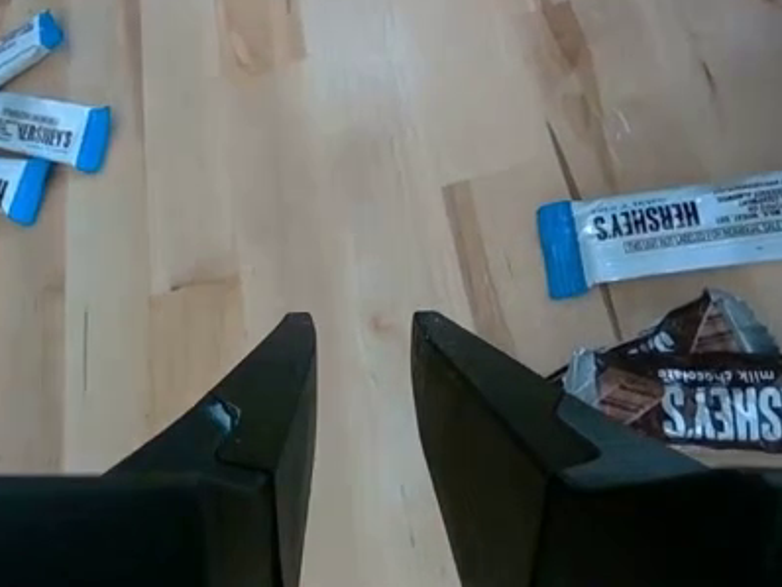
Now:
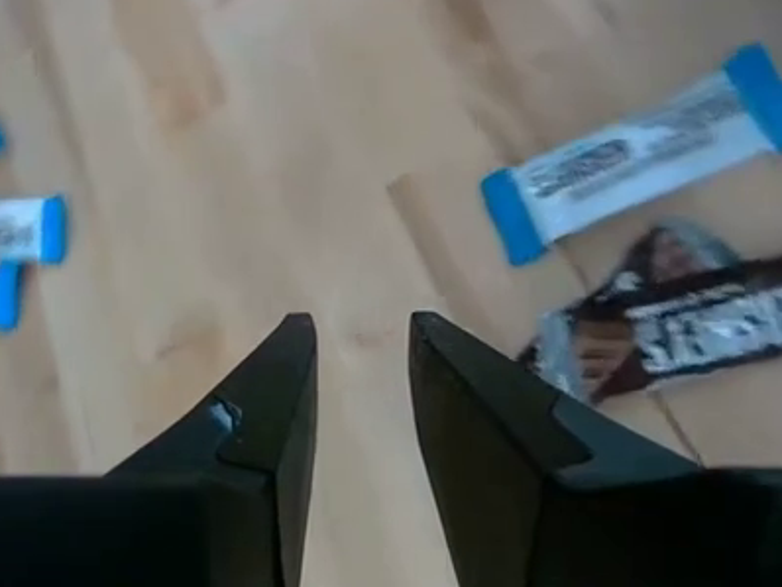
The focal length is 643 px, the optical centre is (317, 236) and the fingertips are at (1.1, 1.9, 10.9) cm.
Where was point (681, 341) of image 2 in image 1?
[706, 413]
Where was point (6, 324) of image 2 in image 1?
[24, 219]
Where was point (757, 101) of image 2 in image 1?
out of view
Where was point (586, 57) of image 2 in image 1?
[676, 115]
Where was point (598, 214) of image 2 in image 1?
[649, 270]
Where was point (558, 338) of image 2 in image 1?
[584, 378]
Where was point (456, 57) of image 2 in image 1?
[546, 81]
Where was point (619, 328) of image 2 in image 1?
[646, 385]
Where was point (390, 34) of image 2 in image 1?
[484, 39]
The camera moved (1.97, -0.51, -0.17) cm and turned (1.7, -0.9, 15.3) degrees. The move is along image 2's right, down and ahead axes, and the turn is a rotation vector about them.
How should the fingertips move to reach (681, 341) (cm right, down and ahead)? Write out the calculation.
Match in image 1: (706, 413)
Lens distortion: small
With the camera's turn undone = (706, 413) rotated by (-1.7, 0.9, -15.3) degrees = (758, 323)
Shift in x = 758 - 681 = 77 px
Pixels from centre = 758 - 317 = 441 px
Depth = (focal length * move right - pixels from centre * move ahead) / shift = (643 * 1.97 - 441 * (-0.17)) / 77 = (1266.71 - (-74.97)) / 77 = 1341.68 / 77 = 17.4 cm
Right of the camera ≈ 10.0 cm
Down from the camera ≈ 2.9 cm
From the fingertips = (right, down, depth) - fingertips = (10.0, 2.9, 17.4) - (1.1, 1.9, 10.9) = (8.9, 1.0, 6.5) cm
Between the fingers? no
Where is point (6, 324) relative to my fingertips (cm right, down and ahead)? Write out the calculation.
Match in image 1: (24, 219)
Lens distortion: small
With the camera's turn undone = (24, 219) rotated by (-1.7, 0.9, -15.3) degrees = (44, 314)
Shift in x = 44 - 6 = 38 px
Pixels from centre = 44 - 317 = -273 px
Depth = (focal length * move right - pixels from centre * move ahead) / shift = (643 * 1.97 - (-273) * (-0.17)) / 38 = (1266.71 - 46.41) / 38 = 1220.3 / 38 = 32.1 cm
Right of the camera = (x - centre x) * depth / focal length = (6 - 317) * 32.1 / 643 = -15.5 cm
Down from the camera = (y - centre y) * depth / focal length = (324 - 236) * 32.1 / 643 = 4.4 cm
From the fingertips = (right, down, depth) - fingertips = (-15.5, 4.4, 32.1) - (1.1, 1.9, 10.9) = (-16.6, 2.5, 21.2) cm
Between the fingers? no
